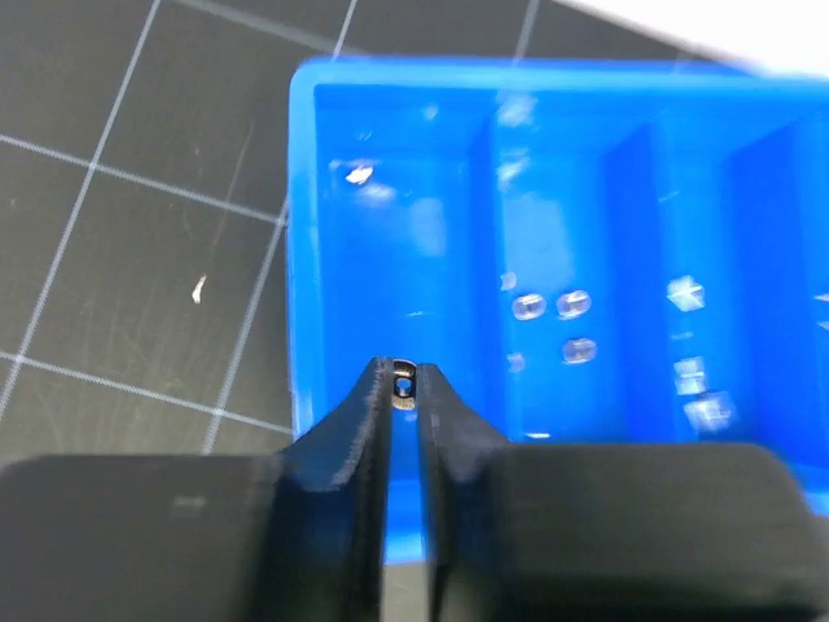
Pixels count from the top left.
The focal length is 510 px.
If the image were mistakenly rotated a full 360 degrees, which side of centre would the tiny shiny silver nut at (574, 303) land on, right or left?
right
If you stood in front of the camera looking at it, would the tiny shiny silver nut at (574, 303) be on your right?
no
